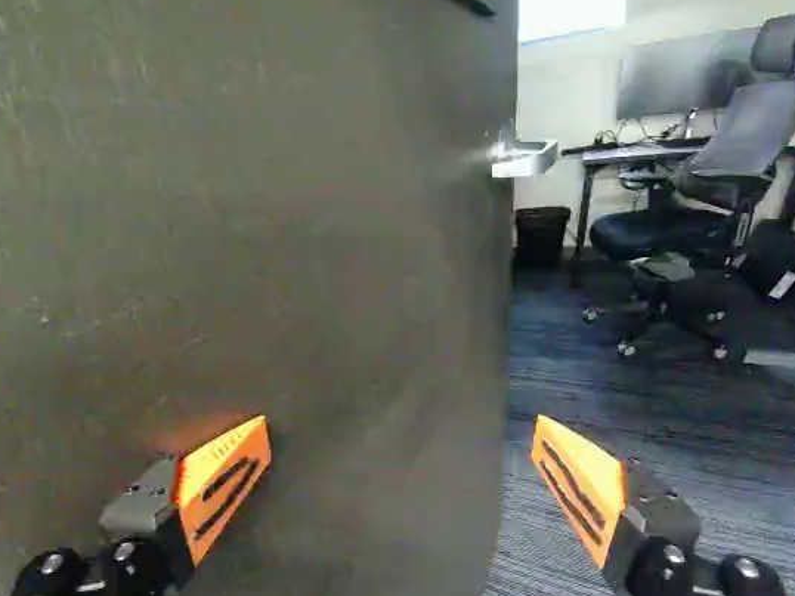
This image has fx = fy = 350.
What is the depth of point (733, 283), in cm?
211.0
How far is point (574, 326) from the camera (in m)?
1.934
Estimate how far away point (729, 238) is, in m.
1.318
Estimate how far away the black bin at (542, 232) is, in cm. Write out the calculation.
Real span ≈ 43.3 cm
Endpoints: (542, 267), (543, 207)
Span in pixels = √((543 − 542)² + (267 − 207)²) = 60 px
Depth = focal length × real span ÷ span in pixels = 350 × 43.3 ÷ 60 = 252.6 cm
